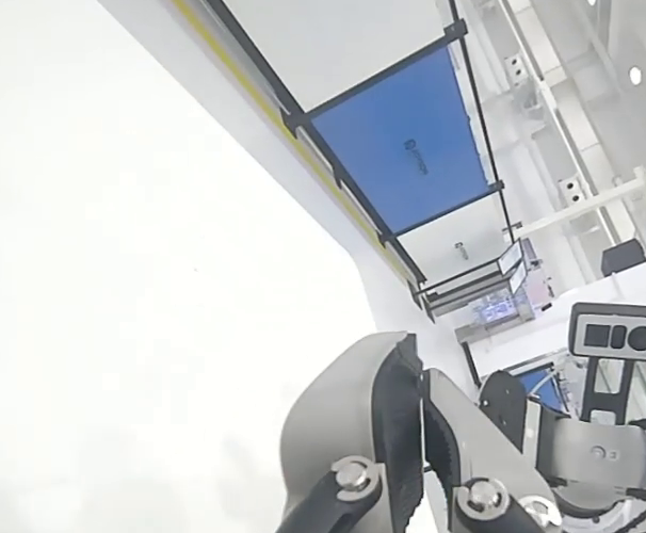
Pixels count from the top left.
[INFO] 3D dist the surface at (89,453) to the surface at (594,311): 31.0 cm.
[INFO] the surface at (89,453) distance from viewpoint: 25.5 cm.
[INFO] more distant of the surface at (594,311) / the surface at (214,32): The surface at (214,32).
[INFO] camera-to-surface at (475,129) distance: 285.1 cm.
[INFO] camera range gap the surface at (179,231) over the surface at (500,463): 32.9 cm.
